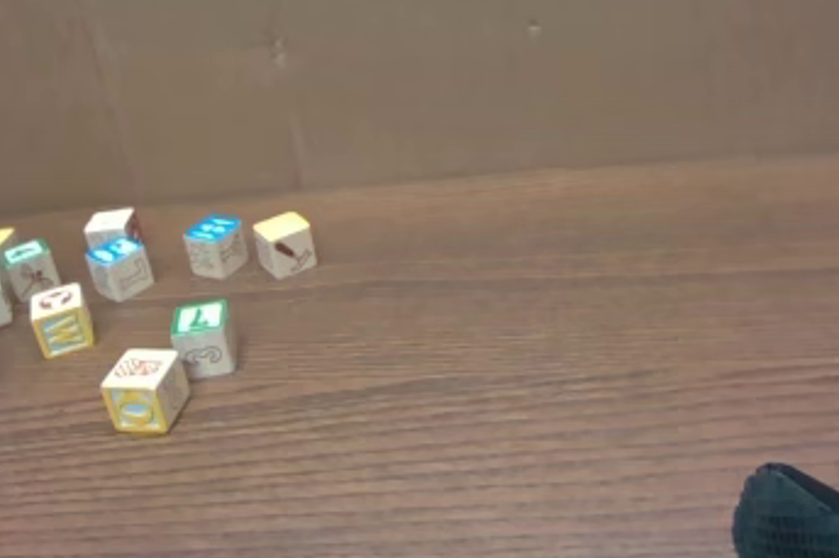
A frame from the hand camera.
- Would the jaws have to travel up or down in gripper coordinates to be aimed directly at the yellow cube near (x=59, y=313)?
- Down.
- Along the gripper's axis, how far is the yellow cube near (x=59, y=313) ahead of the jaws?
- 33.0cm.
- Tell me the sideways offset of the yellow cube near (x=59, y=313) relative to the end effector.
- Left 18.0cm.
